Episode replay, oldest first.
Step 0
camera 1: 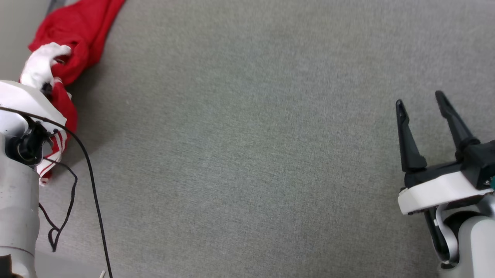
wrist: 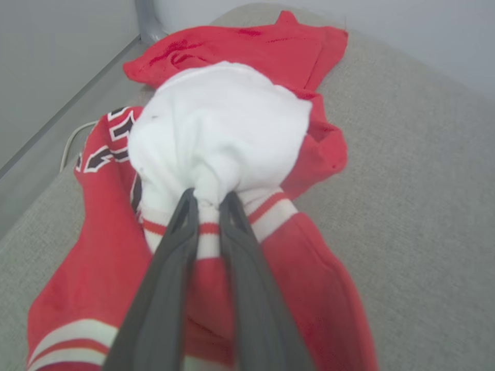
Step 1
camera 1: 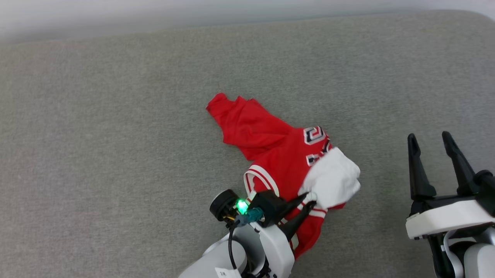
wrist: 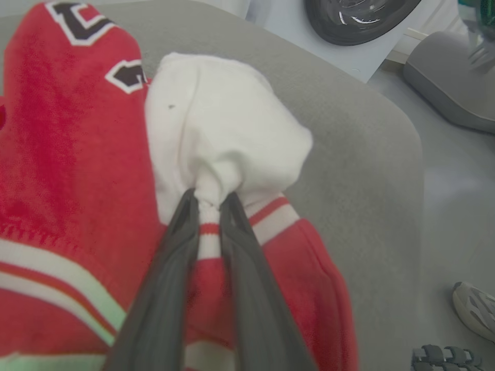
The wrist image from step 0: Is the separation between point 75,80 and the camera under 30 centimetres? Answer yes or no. no
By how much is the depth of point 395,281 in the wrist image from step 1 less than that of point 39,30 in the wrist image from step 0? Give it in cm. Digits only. 19.5
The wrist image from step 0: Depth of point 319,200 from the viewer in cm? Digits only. 20.0
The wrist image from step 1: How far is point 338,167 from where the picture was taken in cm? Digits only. 24.7
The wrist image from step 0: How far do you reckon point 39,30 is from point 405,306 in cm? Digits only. 62.5
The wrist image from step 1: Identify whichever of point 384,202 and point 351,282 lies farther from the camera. point 384,202
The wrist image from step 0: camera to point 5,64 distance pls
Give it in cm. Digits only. 36.5
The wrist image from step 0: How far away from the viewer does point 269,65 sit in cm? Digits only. 23.0
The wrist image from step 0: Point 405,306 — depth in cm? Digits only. 17.9
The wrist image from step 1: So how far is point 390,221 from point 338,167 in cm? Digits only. 6.4
